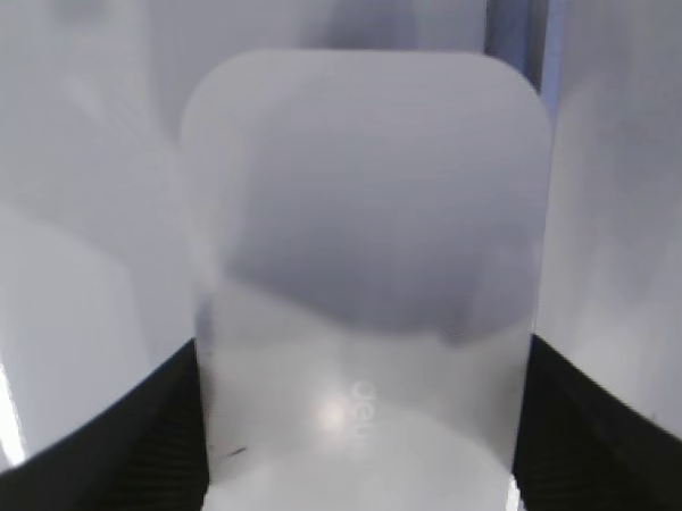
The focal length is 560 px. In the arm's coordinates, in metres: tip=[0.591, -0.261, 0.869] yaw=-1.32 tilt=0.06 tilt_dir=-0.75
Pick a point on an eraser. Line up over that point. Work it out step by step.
Eraser: pixel (364, 260)
Spot straight below the gripper: (360, 368)
Gap right in the picture ~ -0.001 m
Gap up in the picture ~ 0.031 m
Picture right, in the arm's axes = (cos(yaw), sin(yaw)) = (cos(-1.32), sin(-1.32)) = (0.248, -0.969)
Picture up, in the arm's axes = (-sin(yaw), cos(yaw)) = (0.969, 0.248)
Move = gap right * picture right + gap up * picture up = -0.001 * (0.248, -0.969) + 0.031 * (0.969, 0.248) = (0.030, 0.009) m
Target = tip + move = (0.591, -0.261) + (0.030, 0.009) = (0.621, -0.252) m
Length of the move = sqrt(0.030**2 + 0.009**2) = 0.031 m
Already lined up (within 0.02 m)? 0.031 >= 0.02, so no
